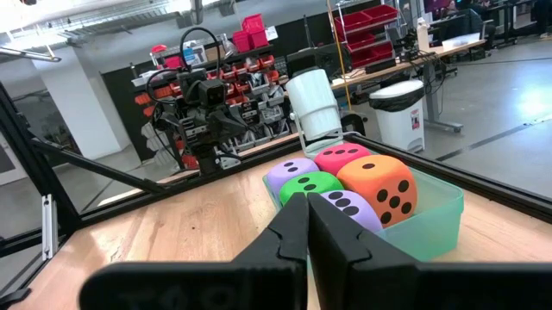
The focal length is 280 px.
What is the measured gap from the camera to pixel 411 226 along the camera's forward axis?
0.917 feet

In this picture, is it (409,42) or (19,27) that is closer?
(409,42)

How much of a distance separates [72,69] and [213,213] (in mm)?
5160

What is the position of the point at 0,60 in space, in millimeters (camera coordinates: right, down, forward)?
(-4160, -1471, 4180)

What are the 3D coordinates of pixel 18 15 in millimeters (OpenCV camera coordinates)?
(-3272, -1801, 3517)

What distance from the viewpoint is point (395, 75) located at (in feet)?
8.940

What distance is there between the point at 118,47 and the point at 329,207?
5273mm

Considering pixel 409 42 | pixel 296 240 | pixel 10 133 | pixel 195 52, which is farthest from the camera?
pixel 409 42

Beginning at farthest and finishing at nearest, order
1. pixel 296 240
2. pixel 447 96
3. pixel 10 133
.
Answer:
pixel 447 96 → pixel 10 133 → pixel 296 240

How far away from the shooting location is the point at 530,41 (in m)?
4.511

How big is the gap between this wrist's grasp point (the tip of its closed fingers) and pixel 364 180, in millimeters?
254

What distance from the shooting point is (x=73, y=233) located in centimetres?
67.9

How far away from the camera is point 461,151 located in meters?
2.152

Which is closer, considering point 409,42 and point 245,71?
point 245,71

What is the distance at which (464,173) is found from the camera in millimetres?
417

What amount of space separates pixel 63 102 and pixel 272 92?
4.031 m

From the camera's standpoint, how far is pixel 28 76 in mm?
4326

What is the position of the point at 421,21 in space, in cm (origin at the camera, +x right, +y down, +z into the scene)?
(129.1, -124.3, 252.6)

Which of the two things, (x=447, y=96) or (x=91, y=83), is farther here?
(x=91, y=83)

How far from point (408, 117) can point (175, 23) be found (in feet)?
12.783

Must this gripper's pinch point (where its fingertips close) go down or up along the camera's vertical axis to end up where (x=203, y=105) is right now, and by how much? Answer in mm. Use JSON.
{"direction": "up", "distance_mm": 129}

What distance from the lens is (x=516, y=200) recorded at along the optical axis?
0.338m

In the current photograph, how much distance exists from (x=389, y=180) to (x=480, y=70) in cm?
499.6

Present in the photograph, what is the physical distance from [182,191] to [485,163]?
204.0 cm

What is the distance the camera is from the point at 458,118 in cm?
275.5

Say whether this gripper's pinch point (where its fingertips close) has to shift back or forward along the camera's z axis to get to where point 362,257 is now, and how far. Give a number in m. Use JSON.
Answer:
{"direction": "back", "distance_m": 0.050}

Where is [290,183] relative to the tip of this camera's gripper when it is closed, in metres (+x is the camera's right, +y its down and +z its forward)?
(0.005, 0.016, 0.276)
